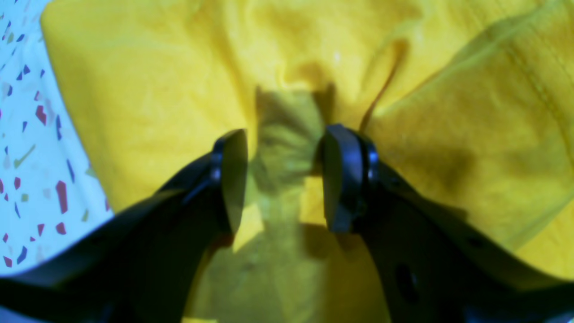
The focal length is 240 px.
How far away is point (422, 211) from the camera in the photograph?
0.066 m

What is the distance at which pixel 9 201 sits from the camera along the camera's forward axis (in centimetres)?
14.2

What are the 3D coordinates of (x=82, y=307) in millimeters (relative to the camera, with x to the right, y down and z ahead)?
(-37, 26, 43)

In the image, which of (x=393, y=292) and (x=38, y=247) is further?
(x=38, y=247)

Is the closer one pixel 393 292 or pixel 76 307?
pixel 76 307

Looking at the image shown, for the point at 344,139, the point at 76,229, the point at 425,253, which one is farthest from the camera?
the point at 76,229

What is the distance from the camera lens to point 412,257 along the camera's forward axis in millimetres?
69

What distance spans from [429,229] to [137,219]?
0.075 m

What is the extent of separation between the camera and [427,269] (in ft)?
0.207

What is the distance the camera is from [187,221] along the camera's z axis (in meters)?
0.077

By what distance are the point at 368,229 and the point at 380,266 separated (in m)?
0.013

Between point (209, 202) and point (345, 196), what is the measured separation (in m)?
0.049

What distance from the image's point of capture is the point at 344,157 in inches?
3.28

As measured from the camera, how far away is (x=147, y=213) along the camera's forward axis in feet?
0.211

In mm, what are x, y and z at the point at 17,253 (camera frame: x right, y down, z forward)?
(-168, 55, 145)

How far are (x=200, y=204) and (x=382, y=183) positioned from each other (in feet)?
0.205

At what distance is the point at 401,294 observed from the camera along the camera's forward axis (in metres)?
0.075
